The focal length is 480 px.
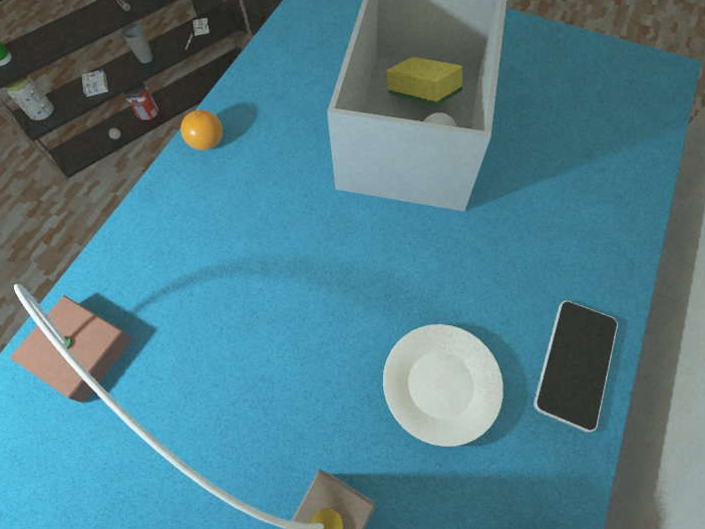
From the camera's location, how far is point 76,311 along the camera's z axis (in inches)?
24.61

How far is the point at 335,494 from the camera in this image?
0.426 m

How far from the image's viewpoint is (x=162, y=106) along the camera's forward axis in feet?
6.193

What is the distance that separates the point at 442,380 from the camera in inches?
23.86

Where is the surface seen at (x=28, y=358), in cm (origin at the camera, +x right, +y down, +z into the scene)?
(-40.4, 11.7, 60.1)

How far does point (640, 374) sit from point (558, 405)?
24.5 cm

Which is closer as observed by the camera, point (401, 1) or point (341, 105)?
point (341, 105)

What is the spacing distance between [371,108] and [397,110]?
0.145ft

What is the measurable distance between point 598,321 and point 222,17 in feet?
5.744

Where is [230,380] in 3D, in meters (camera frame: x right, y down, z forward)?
(-0.157, 0.149, 0.618)

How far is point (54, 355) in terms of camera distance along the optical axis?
1.972 feet

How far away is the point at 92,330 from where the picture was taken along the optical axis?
0.614 meters

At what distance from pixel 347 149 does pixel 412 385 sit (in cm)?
32.1

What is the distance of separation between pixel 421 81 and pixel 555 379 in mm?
469

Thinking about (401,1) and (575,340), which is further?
(401,1)

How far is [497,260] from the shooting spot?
26.69 inches

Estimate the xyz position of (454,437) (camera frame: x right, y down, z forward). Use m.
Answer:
(0.121, 0.203, 0.567)

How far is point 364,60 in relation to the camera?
733mm

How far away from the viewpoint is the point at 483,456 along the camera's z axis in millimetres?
572

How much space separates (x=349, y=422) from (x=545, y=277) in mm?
333
